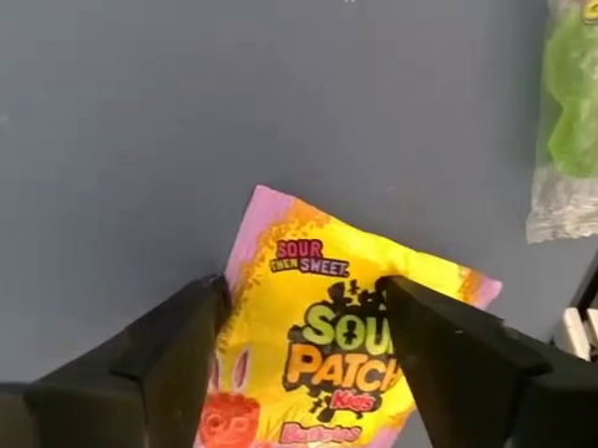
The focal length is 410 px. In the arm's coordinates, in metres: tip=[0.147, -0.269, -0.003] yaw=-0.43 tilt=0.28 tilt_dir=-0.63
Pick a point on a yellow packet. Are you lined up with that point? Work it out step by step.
Yellow packet: pixel (269, 249)
Where the gripper would land: (297, 298)
Error right in the picture ≈ -0.010 m
Error up in the picture ≈ 0.019 m
Picture right, in the arm's axes = (cos(yaw), sin(yaw)) = (cos(-0.43), sin(-0.43)) = (0.909, -0.417)
Picture up, in the arm's axes = (-sin(yaw), cos(yaw)) = (0.417, 0.909)
Move = error right × picture right + error up × picture up = -0.010 × (0.909, -0.417) + 0.019 × (0.417, 0.909) = (-0.001, 0.021) m
New position = tip + move = (0.147, -0.269) + (-0.001, 0.021) = (0.146, -0.248) m
Distance to move = √((-0.001)² + 0.021²) = 0.021 m
Lined up (within 0.02 m)? 0.021 ≥ 0.02, so no
